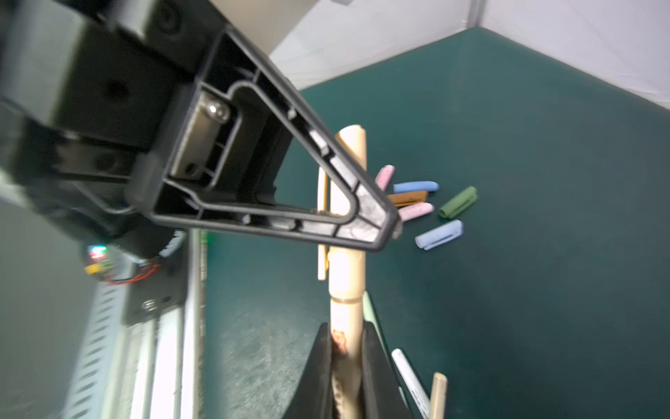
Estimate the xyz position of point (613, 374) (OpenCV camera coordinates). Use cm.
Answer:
(22.7, 13.8, 20.0)

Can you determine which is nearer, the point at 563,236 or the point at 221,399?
the point at 221,399

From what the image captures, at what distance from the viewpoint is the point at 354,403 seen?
0.06 meters

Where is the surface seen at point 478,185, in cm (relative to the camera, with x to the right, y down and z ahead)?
(18.1, -2.2, 32.6)

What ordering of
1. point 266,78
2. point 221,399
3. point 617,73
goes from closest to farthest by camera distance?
point 266,78 < point 221,399 < point 617,73

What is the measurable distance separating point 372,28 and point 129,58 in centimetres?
61.0

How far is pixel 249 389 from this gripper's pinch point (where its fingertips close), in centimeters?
20.0

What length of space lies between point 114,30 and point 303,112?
0.05 meters

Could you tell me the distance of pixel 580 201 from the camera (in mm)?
293

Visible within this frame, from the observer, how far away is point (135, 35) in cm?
6.2

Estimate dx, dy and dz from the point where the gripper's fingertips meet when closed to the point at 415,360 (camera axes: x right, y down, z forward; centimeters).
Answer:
(6.5, 9.0, 12.9)

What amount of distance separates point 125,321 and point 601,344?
49.0 centimetres

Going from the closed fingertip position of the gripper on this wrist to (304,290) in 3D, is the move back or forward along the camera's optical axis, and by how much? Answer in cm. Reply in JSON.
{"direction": "forward", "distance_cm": 17.9}

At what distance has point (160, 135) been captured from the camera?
0.265ft

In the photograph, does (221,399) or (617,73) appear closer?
(221,399)

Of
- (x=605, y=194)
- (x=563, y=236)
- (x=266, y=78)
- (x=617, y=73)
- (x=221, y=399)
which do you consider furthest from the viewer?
(x=617, y=73)

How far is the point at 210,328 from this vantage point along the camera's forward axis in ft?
0.86

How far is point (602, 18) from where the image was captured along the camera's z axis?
1.326 ft

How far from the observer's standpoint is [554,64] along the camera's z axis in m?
0.47

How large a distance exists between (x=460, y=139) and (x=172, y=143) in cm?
39.2

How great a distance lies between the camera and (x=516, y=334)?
0.738 ft

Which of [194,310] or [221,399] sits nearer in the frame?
[221,399]

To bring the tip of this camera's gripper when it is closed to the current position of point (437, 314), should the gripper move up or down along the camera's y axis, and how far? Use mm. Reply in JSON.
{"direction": "down", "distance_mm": 58}

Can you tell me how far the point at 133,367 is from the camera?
0.25m

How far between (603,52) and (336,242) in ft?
2.05

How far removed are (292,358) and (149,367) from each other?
15.4 centimetres

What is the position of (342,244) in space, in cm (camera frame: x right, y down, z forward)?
(-0.1, 1.3, 8.0)
